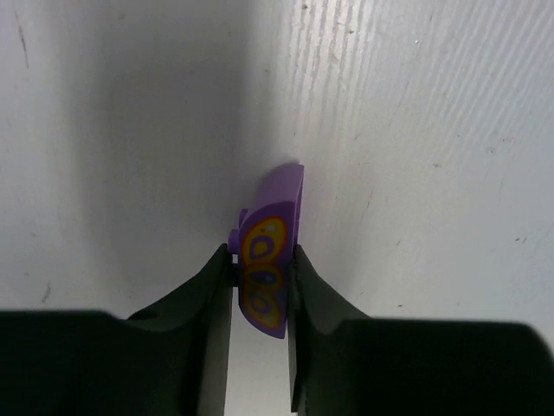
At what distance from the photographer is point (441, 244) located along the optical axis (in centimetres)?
16.4

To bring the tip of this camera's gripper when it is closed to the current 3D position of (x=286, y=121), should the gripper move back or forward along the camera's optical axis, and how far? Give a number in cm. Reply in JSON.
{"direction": "back", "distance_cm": 2.1}

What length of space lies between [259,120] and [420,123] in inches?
2.47

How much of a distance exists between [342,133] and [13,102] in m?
0.119

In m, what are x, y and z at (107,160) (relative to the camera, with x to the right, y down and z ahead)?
(-0.066, -0.020, 0.131)

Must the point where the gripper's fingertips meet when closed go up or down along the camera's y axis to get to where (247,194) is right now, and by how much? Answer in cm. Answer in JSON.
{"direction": "up", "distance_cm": 2.4}

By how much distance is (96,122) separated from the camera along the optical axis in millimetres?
123

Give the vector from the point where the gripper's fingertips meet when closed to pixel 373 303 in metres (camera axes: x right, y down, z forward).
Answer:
(0.058, 0.032, 0.033)

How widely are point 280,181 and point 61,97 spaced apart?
8.3cm

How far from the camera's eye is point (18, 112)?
12.0 centimetres

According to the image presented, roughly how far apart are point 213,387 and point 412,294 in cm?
12.7

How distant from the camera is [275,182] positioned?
0.127m

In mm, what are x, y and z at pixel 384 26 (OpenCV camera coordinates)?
(36, -63, 113)

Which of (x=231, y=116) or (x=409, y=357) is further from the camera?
(x=231, y=116)

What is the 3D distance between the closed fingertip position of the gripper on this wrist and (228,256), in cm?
2.7

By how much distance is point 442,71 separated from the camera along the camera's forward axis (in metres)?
0.122

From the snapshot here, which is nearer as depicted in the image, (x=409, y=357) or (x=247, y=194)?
(x=409, y=357)

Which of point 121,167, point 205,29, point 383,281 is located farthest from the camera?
point 383,281

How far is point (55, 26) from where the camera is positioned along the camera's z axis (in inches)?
4.22

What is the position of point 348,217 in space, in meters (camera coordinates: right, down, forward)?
(0.032, 0.002, 0.152)

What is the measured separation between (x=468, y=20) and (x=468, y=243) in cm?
9.9

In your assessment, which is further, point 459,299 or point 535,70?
point 459,299

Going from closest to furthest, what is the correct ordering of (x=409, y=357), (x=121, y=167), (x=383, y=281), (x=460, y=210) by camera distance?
(x=409, y=357) → (x=121, y=167) → (x=460, y=210) → (x=383, y=281)

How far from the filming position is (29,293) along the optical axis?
16.2 cm

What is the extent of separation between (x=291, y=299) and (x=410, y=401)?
8.1 centimetres

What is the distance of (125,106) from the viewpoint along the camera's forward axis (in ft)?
0.397

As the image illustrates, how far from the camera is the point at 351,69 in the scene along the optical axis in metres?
0.120
